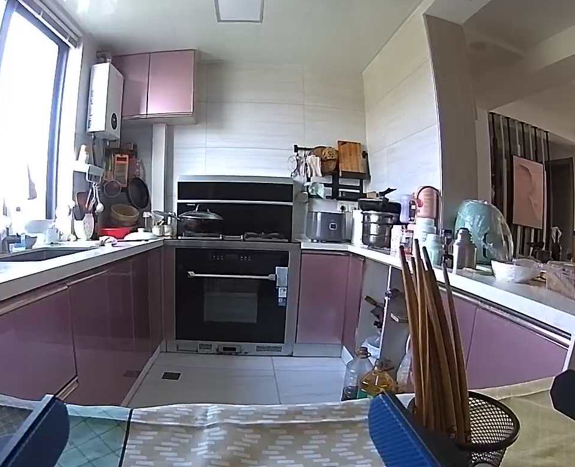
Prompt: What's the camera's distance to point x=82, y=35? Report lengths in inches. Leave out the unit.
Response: 78.5

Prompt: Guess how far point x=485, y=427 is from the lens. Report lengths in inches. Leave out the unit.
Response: 9.1

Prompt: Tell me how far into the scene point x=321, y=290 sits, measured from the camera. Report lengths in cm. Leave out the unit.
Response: 246.4

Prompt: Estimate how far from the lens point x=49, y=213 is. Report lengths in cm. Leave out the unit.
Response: 201.3

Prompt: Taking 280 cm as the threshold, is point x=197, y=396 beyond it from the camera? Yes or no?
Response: no

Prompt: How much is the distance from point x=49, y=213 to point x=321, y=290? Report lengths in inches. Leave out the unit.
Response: 73.5

